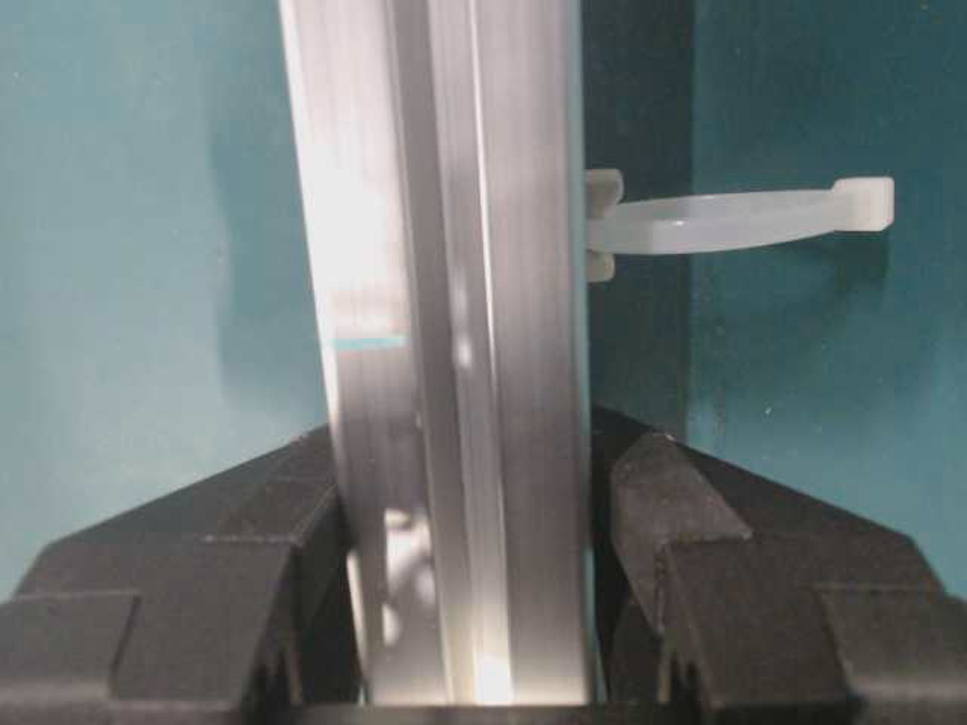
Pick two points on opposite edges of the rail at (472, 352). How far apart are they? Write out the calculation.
True size ≈ 3.2 cm
Opposite edges: (323, 356), (586, 349)
Size in pixels = sqrt((586 - 323)^2 + (356 - 349)^2) = 263 px
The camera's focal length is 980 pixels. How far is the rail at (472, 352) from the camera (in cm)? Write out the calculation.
Distance = focal length * true size / size in pixels = 980 * 3.2 / 263 = 11.9 cm
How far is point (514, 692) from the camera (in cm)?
13.2
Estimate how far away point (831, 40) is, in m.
0.15
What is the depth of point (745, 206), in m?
0.15
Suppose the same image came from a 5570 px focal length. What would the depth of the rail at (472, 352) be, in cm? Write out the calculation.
Distance = focal length * true size / size in pixels = 5570 * 3.2 / 263 = 67.8 cm
